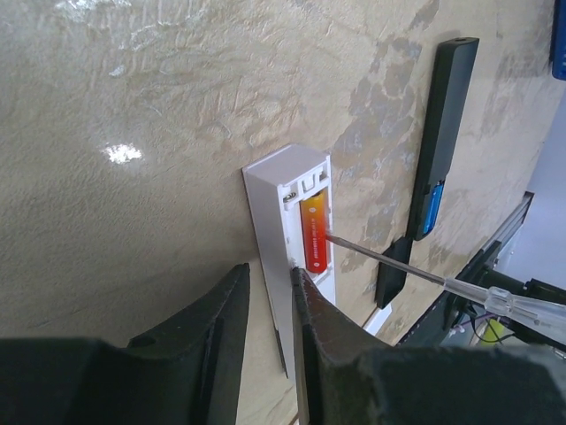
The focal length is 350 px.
Quick one: pixel x=11, y=278 nearer the lens than pixel x=252, y=351? (yes/no)
Yes.
How far is it from pixel x=210, y=107 over to pixel x=221, y=97 in inches? Digits only.
0.2
Tell me how far it is between pixel x=252, y=351 and pixel x=338, y=102. Use inches. Digits only.
5.4
Can you see whether pixel x=338, y=102 or pixel x=221, y=97 is farther from the camera?
pixel x=338, y=102
From where this photo was taken, how far away is pixel x=382, y=393 in inches? Digits only.
1.3
Pixel x=11, y=278 from pixel x=382, y=393, distance in inches? Digits only.
4.0
Say the depth of pixel x=413, y=222. Use inches. Digits only.
10.9
How far does pixel x=210, y=107 lie from the point of view of this shot in inches? Digits only.
4.5
